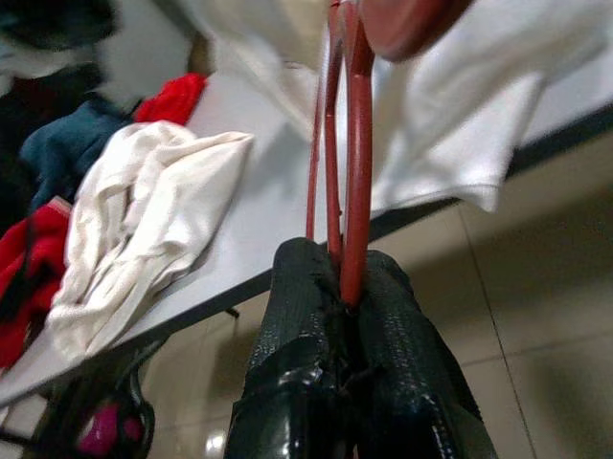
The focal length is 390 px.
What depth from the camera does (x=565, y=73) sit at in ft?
0.500

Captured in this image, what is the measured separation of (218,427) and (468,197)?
1307 millimetres

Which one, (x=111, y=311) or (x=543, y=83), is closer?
(x=543, y=83)

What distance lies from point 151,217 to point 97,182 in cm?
18.3

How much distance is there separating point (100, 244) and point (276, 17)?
399 mm

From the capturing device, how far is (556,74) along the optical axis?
0.155m

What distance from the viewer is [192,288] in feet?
0.916

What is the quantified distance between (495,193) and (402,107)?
6.5 cm

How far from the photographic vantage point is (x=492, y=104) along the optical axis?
0.552ft

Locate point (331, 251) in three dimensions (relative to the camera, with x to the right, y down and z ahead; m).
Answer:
(0.007, 0.005, 0.093)

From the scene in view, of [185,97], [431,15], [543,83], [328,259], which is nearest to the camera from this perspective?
[431,15]

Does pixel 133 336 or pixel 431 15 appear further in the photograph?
pixel 133 336

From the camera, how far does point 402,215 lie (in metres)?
0.186

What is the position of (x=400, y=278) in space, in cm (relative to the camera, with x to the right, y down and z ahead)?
(1.9, 1.0, 7.7)

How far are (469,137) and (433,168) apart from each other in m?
0.020

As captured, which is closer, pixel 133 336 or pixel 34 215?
pixel 133 336

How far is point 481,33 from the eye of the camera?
16.8 cm

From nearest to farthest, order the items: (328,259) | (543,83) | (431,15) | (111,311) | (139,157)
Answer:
(431,15) → (328,259) → (543,83) → (111,311) → (139,157)

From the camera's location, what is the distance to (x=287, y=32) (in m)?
0.192

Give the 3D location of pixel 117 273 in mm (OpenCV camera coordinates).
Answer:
(-194, 46, 404)

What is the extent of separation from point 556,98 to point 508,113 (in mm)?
17

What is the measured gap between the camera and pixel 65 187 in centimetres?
59.3

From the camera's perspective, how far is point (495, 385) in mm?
797
